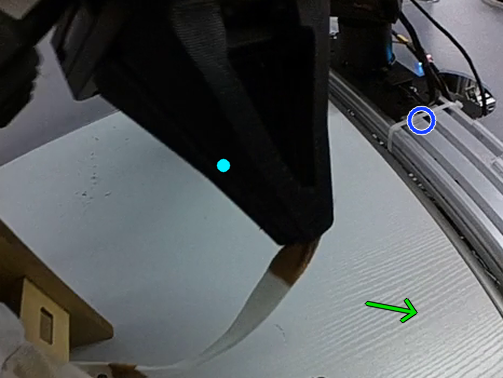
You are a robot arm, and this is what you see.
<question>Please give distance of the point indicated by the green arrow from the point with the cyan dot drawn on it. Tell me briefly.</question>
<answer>Roughly 8.0 in in a straight line.</answer>
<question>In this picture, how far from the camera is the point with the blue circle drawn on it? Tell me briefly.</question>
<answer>Estimated at 13.6 in.</answer>
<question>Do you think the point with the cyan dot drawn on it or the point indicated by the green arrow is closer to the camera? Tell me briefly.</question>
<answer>The point with the cyan dot drawn on it sits closer.</answer>
